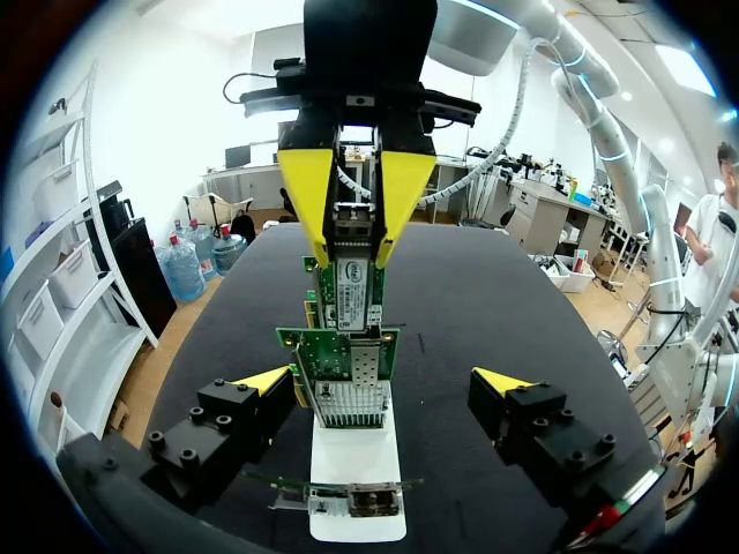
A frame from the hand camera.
**What depth does the camera see the spot at pixel (252,158) at? A rough figure will do.**
237 centimetres

**Work out how far the spot at pixel (234,356) is from the camera's viewpoint. A rough figure will do.**
27 centimetres

**Report the depth value at the spot at pixel (482,464). A rough figure will do.**
17 centimetres

**I'd like the distance from the camera to the spot at pixel (389,433). A rough figure will do.**
20 centimetres

**Depth to the spot at pixel (528,126), please. A rough figure will do.**
219 centimetres

**Tell me how far into the scene the spot at pixel (423,308) sits, measured from the camera. A rough figure will do.**
37 centimetres

**What is the distance between the camera and the spot at pixel (404,241)? A rough figure will do.**
55 centimetres

